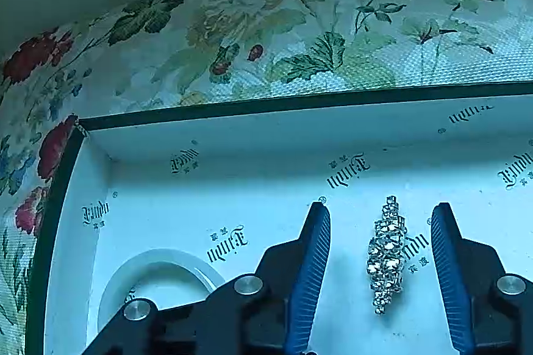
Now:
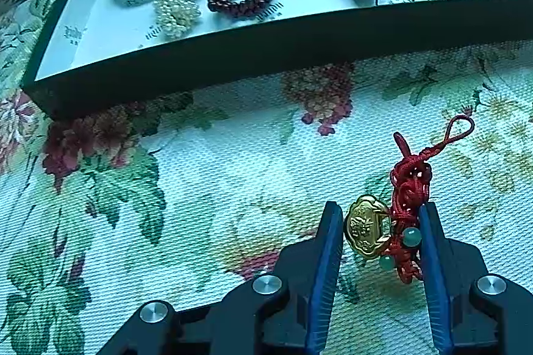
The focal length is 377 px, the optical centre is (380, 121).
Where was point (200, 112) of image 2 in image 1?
out of view
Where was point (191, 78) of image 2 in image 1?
out of view
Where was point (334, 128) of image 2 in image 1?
out of view
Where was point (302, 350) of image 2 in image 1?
on the gripper
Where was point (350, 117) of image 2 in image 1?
out of view
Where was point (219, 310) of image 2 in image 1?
on the gripper
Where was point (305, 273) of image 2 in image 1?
on the gripper
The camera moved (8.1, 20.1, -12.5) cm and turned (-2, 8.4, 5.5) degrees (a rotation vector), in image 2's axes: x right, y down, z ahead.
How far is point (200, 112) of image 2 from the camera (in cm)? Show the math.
Same point in image 1: out of view, so can't triangulate
Depth ≈ 17.0 cm
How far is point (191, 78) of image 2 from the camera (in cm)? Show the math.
Same point in image 1: out of view, so can't triangulate
Depth ≈ 16.9 cm
